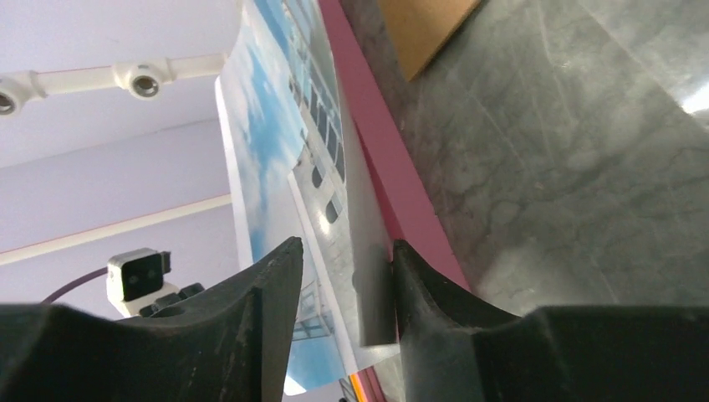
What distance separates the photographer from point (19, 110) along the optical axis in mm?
414

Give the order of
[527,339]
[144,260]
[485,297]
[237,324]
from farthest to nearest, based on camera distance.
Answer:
[144,260]
[485,297]
[237,324]
[527,339]

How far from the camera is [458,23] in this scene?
123mm

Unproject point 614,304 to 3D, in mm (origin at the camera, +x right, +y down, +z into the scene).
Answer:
(72, 30, 102)

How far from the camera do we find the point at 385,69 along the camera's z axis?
18.7 cm

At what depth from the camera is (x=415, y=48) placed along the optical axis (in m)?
0.149

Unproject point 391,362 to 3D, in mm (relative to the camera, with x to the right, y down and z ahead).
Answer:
(30, 161, 357)

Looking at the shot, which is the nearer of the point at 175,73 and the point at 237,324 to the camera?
the point at 237,324

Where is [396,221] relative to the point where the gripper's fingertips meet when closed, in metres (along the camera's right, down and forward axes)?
(0.023, -0.008, 0.027)

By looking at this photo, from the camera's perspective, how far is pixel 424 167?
181mm

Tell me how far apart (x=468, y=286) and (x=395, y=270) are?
0.232ft

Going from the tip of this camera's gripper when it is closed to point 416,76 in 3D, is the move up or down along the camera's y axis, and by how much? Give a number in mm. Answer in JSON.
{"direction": "up", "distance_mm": 72}

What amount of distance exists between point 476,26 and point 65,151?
1.043m

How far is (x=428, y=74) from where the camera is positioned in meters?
0.154

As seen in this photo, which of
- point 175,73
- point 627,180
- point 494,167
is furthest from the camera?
point 175,73

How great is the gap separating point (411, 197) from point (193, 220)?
0.806 meters

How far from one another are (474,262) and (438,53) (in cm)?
9.1

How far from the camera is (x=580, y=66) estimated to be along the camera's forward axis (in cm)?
9.1

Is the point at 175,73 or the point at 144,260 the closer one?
the point at 144,260

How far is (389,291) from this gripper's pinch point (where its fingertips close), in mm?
27

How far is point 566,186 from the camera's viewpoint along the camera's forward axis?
10.6 cm

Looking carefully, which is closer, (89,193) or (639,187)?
(639,187)

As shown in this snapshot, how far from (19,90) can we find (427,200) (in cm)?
48.8

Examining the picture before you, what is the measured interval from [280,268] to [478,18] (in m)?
0.101

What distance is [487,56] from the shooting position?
119 millimetres

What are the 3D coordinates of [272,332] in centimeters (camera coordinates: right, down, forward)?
(-2.3, 3.4, 9.3)

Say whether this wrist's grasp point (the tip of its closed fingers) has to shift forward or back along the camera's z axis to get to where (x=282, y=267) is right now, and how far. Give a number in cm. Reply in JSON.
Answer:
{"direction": "back", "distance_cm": 4.2}
